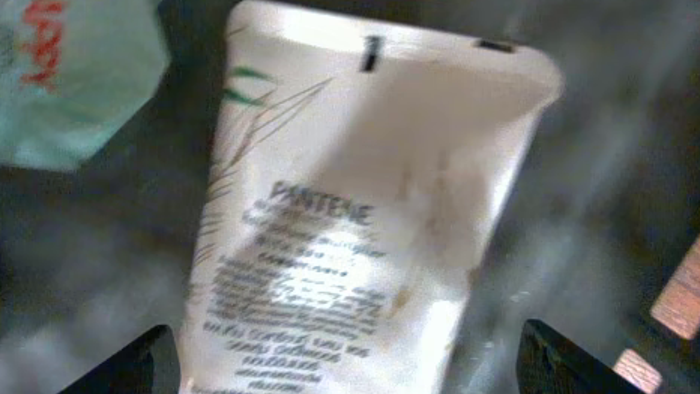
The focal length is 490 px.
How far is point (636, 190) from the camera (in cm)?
14.0
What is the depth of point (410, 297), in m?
0.115
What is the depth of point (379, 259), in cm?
11.2
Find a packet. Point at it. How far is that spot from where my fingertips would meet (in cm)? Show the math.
Where the fingertips would meet: pixel (346, 349), depth ~ 9.5 cm
Packet: pixel (382, 113), depth ~ 11.1 cm
Forward = object depth - fingertip depth = 11.1 - 9.5 = 1.6 cm
Right of the fingertips ~ 0.8 cm
Down from the fingertips ~ -4.8 cm
Total distance = sqrt(forward**2 + right**2 + down**2) = sqrt(1.6**2 + 0.8**2 + (-4.8)**2) = 5.1 cm
